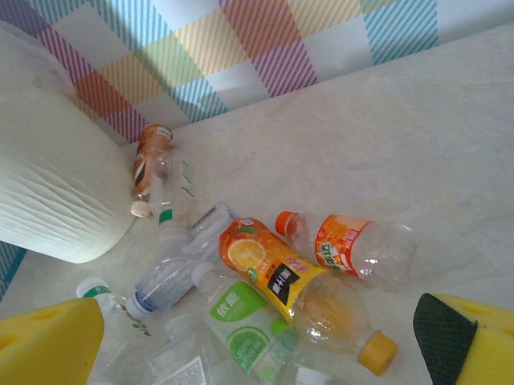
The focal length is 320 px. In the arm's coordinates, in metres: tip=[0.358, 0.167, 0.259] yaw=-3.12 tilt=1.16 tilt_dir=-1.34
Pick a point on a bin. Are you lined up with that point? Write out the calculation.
Bin: pixel (56, 184)
Where the gripper would land if lowered vertically: below the picture
Error right in the picture ~ -0.350 m
Error up in the picture ~ 0.244 m
Picture right, in the arm's axes = (cos(yaw), sin(yaw)) = (cos(-3.12), sin(-3.12)) = (-1.000, -0.022)
Picture up, in the arm's axes = (-sin(yaw), cos(yaw)) = (0.022, -1.000)
Move = error right * picture right + error up * picture up = -0.350 * (-1.000, -0.022) + 0.244 * (0.022, -1.000) = (0.355, -0.236) m
Goal = tip + move = (0.358, 0.167) + (0.355, -0.236) = (0.713, -0.069) m
Distance to move = sqrt(0.355**2 + (-0.236)**2) = 0.426 m
Lined up (within 0.02 m)? 0.426 >= 0.02, so no
